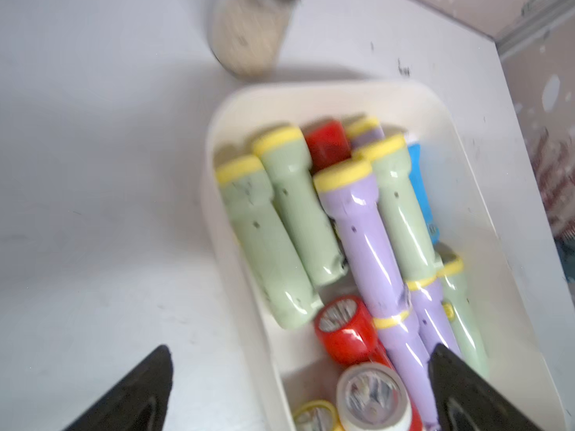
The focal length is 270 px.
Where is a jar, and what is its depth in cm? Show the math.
Pixel: (245, 36)
Edge pixels: (214, 0), (286, 30)
Size in the image = sqrt((286 - 214)^2 + (30 - 0)^2) = 78 px
Actual size ≈ 6.5 cm
Depth = focal length * actual size / size in the image = 270 * 6.5 / 78 = 22.5 cm
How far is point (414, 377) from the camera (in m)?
0.229
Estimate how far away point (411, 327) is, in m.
0.228
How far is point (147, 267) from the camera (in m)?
0.182
